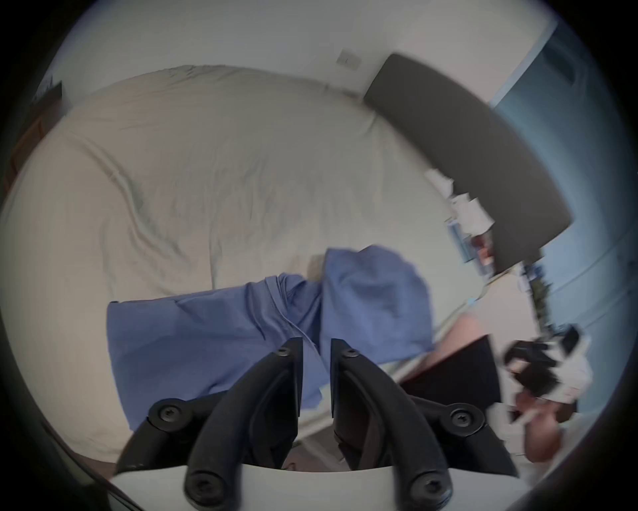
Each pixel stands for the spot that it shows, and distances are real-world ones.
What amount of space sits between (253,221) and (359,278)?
0.536 ft

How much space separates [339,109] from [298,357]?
3.110 ft

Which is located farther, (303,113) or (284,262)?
(303,113)

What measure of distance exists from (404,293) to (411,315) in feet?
0.106

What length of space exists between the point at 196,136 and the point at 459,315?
2.250 ft

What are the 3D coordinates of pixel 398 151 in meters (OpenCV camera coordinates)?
(0.351, -0.465, 0.706)

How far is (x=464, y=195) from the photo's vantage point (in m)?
0.708

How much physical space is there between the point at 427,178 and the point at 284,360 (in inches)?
35.15

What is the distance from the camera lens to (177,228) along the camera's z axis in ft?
0.653

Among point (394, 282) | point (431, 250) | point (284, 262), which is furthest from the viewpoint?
point (431, 250)

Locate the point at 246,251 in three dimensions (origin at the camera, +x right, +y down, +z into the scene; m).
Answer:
(-0.092, -0.007, 0.228)

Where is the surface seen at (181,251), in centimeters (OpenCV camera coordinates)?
(-16.7, -0.6, 18.9)

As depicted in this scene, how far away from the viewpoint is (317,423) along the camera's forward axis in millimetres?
161

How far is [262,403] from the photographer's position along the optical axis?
0.171ft

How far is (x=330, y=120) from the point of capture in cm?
56.7

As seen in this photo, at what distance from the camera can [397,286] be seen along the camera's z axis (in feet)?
0.703

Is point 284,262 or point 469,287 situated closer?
point 284,262

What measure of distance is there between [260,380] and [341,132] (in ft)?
2.184

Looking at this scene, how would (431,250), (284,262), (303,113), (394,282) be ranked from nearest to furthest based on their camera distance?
(394,282), (284,262), (431,250), (303,113)

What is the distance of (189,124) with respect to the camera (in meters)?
0.293

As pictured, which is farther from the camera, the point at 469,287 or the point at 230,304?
the point at 469,287

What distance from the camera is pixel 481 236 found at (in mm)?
651

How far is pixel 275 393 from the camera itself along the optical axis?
62mm
